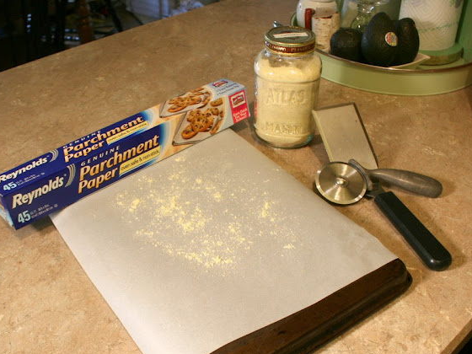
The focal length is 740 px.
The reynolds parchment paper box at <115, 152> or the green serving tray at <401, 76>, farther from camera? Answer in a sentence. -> From the camera's viewpoint, the farther of the reynolds parchment paper box at <115, 152> and the green serving tray at <401, 76> is the green serving tray.
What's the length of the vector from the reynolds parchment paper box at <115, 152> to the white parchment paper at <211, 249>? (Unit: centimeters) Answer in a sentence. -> The real-world distance between the reynolds parchment paper box at <115, 152> and the white parchment paper at <211, 249> is approximately 17.0 centimeters.
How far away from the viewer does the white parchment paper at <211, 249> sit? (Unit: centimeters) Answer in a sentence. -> The white parchment paper at <211, 249> is at a depth of 78.7 centimeters.
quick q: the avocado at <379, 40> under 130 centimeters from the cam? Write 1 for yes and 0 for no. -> 1
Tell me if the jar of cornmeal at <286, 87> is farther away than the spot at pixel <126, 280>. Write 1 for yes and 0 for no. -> 1
